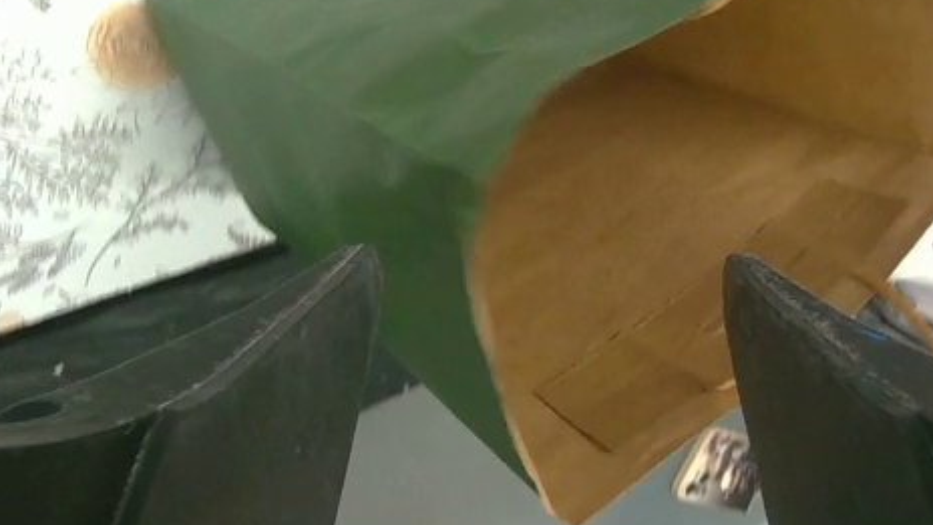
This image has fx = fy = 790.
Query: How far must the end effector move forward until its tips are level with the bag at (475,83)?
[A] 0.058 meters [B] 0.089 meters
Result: A
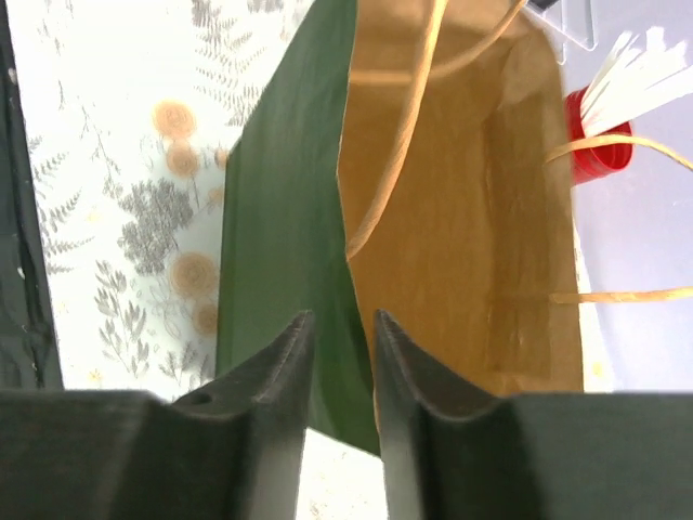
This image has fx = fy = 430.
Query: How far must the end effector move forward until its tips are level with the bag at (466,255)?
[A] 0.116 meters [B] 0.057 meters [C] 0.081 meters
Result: A
